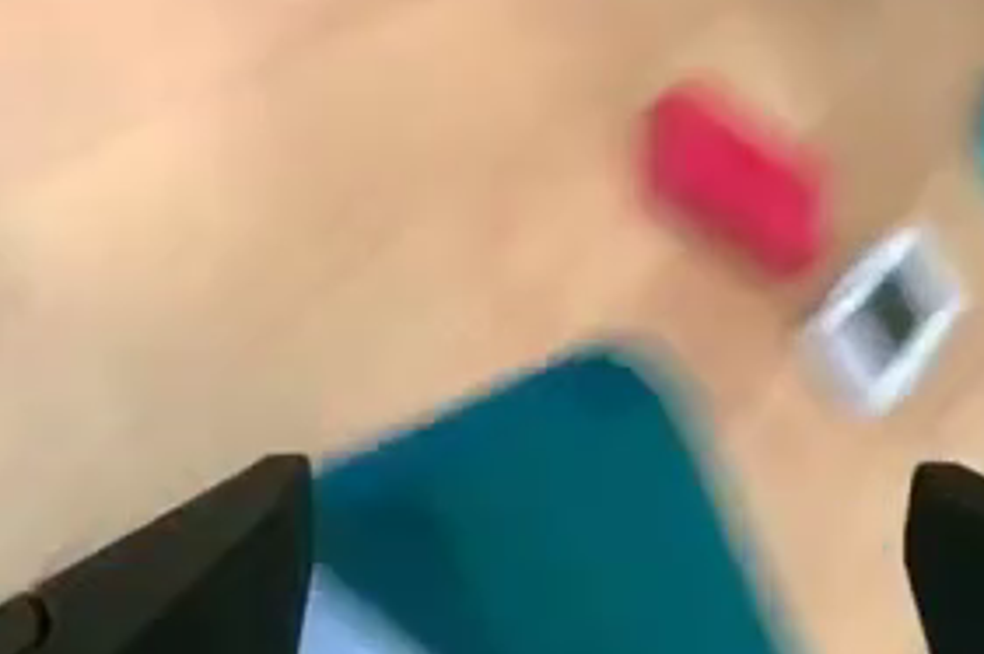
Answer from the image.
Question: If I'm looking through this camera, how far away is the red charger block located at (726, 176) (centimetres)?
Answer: It's about 32.8 centimetres away.

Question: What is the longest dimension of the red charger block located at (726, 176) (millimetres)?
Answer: Estimated 64 millimetres.

